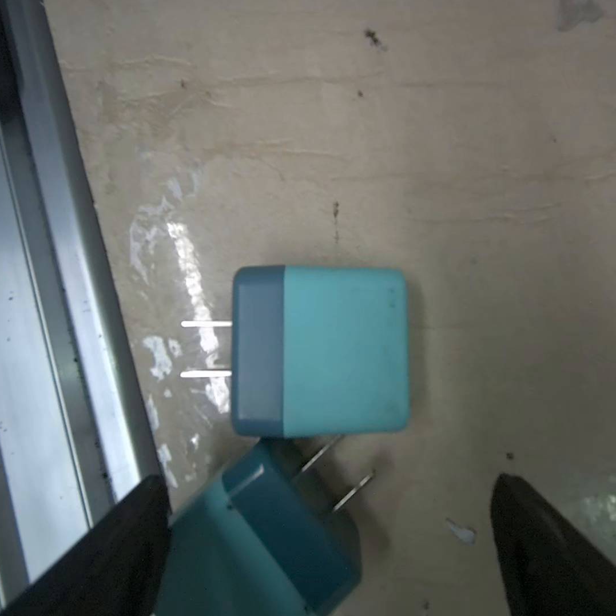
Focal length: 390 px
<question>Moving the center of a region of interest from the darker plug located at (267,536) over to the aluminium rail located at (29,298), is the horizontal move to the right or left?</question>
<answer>left</answer>
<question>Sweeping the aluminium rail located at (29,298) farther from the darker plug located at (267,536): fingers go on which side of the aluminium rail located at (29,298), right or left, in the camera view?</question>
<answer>right</answer>
